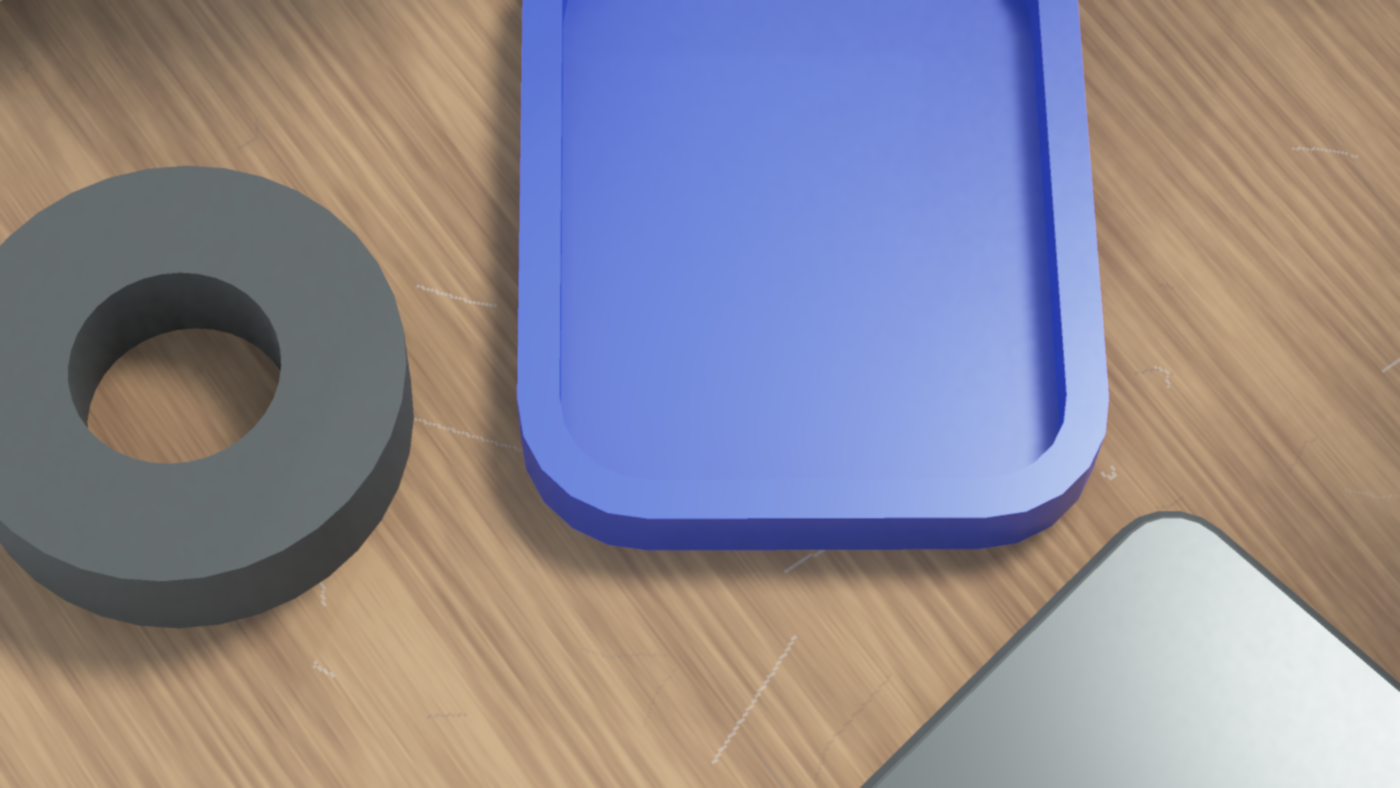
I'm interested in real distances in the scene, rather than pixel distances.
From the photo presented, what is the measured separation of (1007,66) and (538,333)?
0.094 meters

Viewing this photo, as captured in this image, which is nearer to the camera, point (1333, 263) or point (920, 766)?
point (920, 766)

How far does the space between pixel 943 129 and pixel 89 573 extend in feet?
0.511

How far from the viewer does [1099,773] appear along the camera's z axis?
452 millimetres

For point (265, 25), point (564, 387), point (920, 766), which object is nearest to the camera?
point (920, 766)

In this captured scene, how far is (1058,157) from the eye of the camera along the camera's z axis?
0.491 metres

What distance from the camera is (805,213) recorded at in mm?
497

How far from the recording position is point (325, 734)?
460mm

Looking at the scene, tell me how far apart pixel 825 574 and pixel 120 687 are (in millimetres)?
108

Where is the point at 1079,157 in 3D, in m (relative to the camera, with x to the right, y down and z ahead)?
(0.060, -0.038, 0.491)

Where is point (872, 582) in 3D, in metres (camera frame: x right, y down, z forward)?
(0.026, 0.029, 0.473)

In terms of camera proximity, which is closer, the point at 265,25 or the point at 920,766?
the point at 920,766

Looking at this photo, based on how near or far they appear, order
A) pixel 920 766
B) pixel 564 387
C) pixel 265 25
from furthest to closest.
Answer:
1. pixel 265 25
2. pixel 564 387
3. pixel 920 766

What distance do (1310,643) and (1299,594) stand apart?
0.014 meters

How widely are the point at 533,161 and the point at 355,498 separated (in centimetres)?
6.5

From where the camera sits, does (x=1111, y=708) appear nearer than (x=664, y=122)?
Yes

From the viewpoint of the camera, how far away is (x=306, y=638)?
467 mm

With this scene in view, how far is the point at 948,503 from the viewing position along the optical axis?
0.465 meters

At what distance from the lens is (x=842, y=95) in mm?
506

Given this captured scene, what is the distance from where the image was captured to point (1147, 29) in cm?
51.7

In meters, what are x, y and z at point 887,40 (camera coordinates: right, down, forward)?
(0.031, -0.059, 0.511)

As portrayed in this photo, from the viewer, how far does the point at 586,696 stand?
46.4 centimetres

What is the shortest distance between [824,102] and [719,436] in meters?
0.063
